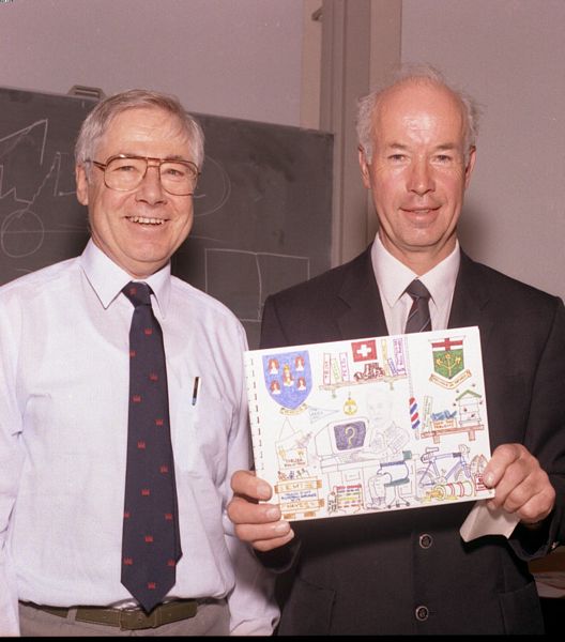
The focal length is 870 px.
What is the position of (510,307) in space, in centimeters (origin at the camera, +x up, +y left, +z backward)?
(4, -60, -229)

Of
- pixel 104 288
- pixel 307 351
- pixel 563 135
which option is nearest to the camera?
pixel 307 351

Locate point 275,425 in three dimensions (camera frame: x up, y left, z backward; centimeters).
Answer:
(-23, 2, -190)

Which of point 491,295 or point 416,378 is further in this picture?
point 491,295

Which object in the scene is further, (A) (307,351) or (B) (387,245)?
(B) (387,245)

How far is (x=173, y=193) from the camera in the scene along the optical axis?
237 cm

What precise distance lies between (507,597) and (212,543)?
75 cm

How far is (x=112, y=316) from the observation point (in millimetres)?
2307

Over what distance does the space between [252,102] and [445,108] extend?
277 cm

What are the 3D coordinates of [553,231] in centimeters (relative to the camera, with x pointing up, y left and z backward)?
(42, -128, -409)

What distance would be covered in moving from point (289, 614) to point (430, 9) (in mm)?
3249

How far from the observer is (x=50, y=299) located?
89.1 inches

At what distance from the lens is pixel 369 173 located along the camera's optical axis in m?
2.45

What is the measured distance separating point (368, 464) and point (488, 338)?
0.55 metres

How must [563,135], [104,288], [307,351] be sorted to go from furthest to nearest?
[563,135], [104,288], [307,351]

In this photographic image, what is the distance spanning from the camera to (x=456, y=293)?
90.7 inches

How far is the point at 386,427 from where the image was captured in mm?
1915

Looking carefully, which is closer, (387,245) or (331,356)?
(331,356)

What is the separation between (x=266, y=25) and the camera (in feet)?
16.7

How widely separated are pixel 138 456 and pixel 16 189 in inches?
73.2

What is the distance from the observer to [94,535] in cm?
210

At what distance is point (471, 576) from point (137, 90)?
157cm

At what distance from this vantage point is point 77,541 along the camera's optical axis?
2.08 meters
